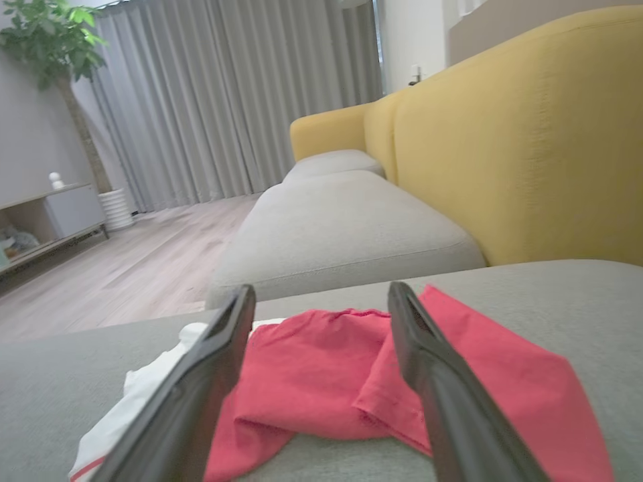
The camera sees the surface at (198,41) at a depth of 3.32 m.
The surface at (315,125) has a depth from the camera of 2.79 m.
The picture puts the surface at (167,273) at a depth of 1.74 m.
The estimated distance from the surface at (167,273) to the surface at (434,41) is 1.84 m.
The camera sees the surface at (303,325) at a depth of 0.25 m.
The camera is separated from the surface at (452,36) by 1.54 m.
